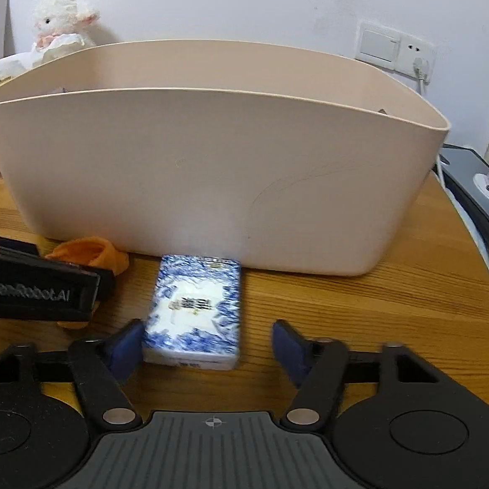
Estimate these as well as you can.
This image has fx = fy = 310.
(1) If told to leave out the narrower object, which of the beige plastic bin at x=262, y=155 or the blue-patterned packet at x=193, y=321 would you keep?
Solution: The beige plastic bin
(2) Suppose the right arm holds the beige plastic bin at x=262, y=155 and the left arm holds the blue-patterned packet at x=193, y=321, each across its width. Which arm has its fingers closer together, left arm or right arm?
Solution: Left arm
